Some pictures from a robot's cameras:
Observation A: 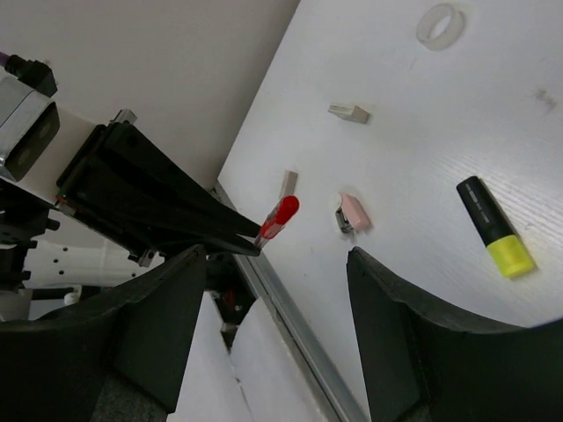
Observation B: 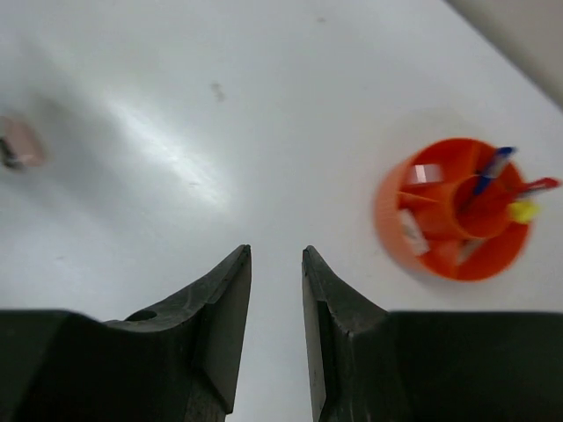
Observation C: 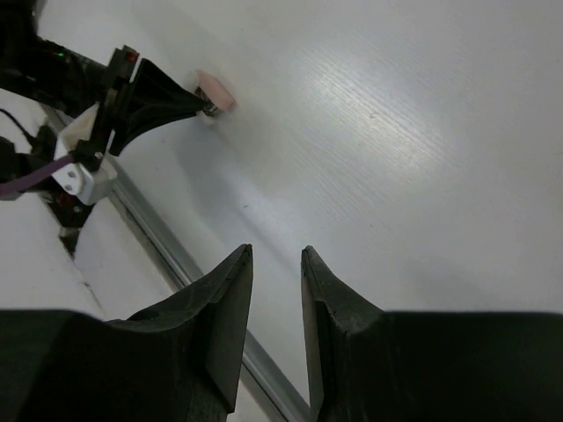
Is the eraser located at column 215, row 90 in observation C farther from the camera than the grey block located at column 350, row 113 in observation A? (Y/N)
N

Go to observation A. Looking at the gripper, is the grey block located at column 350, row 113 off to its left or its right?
right

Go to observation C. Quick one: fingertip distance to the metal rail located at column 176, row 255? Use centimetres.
35.3

